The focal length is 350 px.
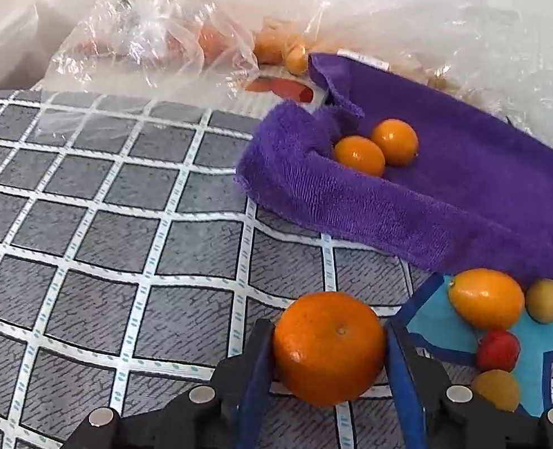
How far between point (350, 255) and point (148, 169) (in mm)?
123

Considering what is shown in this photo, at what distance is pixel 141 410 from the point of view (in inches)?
3.99

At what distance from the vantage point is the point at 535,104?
13.61 inches

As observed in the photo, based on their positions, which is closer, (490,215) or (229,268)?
(229,268)

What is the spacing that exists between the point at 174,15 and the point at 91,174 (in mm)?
172

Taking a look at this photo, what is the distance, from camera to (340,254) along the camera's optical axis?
0.171 metres

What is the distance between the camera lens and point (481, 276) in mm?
146

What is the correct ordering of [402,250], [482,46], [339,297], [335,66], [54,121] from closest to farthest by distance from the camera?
[339,297], [402,250], [54,121], [335,66], [482,46]

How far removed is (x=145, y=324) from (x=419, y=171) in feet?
0.684

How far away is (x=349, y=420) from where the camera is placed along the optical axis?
0.365 ft

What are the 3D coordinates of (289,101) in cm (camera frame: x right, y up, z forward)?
(0.5, 6.4, 17.3)

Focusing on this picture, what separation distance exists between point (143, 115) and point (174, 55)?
0.067 m

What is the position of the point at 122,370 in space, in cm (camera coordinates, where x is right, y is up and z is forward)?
(-5.9, -5.2, 11.1)

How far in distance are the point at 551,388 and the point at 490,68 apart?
14.97 inches

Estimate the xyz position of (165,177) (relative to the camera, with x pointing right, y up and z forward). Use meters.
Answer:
(-0.063, 0.026, 0.187)

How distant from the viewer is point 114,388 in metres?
0.105

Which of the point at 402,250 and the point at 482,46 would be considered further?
the point at 482,46

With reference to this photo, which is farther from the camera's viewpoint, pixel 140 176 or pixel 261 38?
pixel 261 38

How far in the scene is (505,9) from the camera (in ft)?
1.057

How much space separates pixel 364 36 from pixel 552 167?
26.0 centimetres

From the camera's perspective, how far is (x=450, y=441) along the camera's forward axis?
5.8cm

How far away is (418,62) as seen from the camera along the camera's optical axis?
34.9cm

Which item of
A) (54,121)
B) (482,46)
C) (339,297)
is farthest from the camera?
(482,46)
